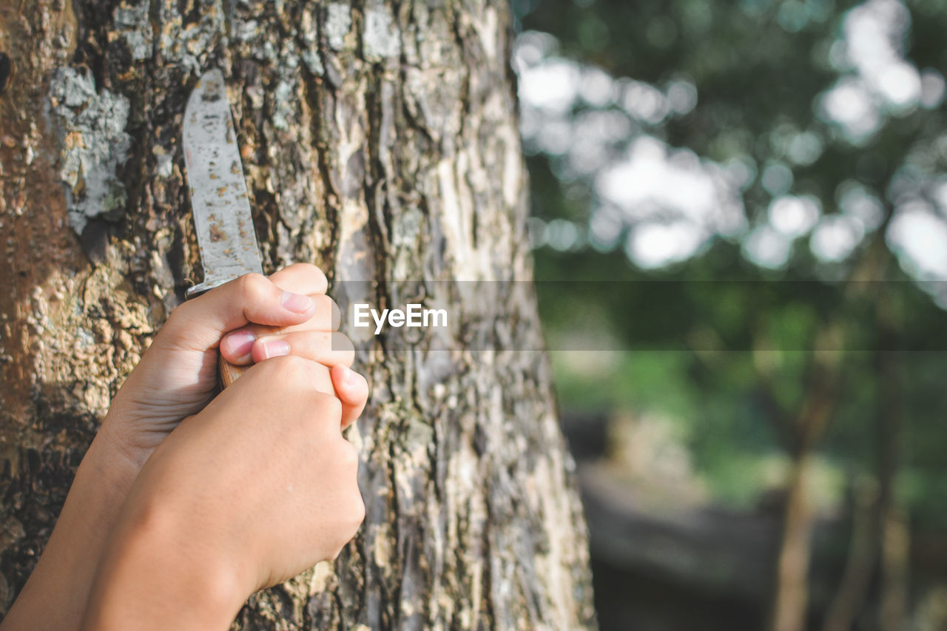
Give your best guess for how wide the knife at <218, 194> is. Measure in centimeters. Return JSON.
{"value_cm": 2.8}
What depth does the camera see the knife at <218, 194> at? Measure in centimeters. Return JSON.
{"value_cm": 35.0}
